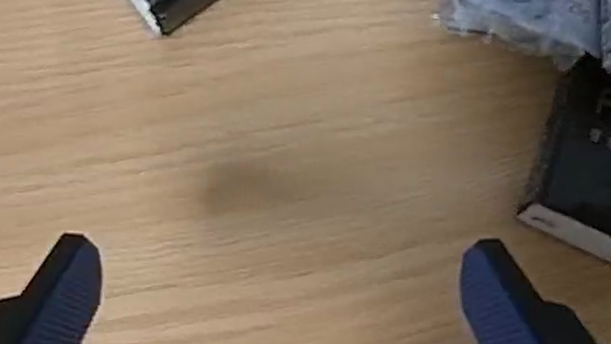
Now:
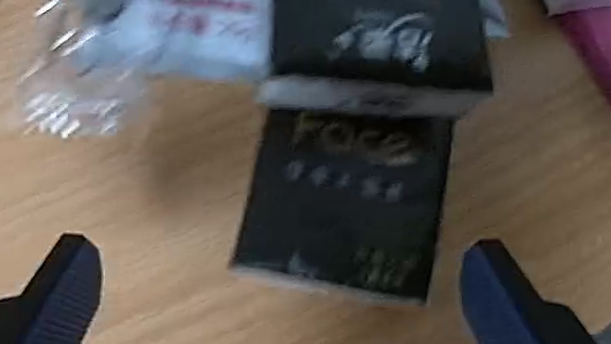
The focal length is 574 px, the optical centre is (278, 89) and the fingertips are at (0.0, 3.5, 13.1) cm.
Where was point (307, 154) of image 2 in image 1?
[604, 124]
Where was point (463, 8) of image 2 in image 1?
out of view
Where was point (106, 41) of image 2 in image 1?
out of view
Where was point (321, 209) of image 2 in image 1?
out of view
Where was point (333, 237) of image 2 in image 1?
out of view
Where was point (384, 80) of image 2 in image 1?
out of view
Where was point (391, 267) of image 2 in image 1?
out of view
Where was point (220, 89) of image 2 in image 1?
[535, 59]
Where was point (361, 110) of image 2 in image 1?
out of view
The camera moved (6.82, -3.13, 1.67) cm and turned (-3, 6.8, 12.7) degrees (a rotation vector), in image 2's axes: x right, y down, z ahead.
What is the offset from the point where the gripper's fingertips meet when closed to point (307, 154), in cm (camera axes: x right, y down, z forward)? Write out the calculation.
In image 1: (604, 124)
Lens distortion: too large to triangulate
Depth by eye ≈ 13.9 cm
Right of the camera = (x − centre x) × depth ÷ focal length = (307 − 278) × 13.9 ÷ 574 = 0.7 cm
Down from the camera = (y − centre y) × depth ÷ focal length = (154 − 89) × 13.9 ÷ 574 = 1.6 cm
Offset = (right, down, depth) − fingertips = (0.7, 1.6, 13.9) − (0.0, 3.5, 13.1) = (0.7, -1.9, 0.8) cm
Between the fingers? maybe
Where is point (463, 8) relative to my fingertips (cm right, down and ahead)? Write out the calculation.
In image 1: out of view, so can't triangulate
Depth by eye ≈ 12.3 cm
Right of the camera ≈ 4.2 cm
Down from the camera ≈ -1.8 cm
Offset = (right, down, depth) − fingertips = (4.2, -1.8, 12.3) − (0.0, 3.5, 13.1) = (4.2, -5.3, -0.8) cm
Between the fingers? no
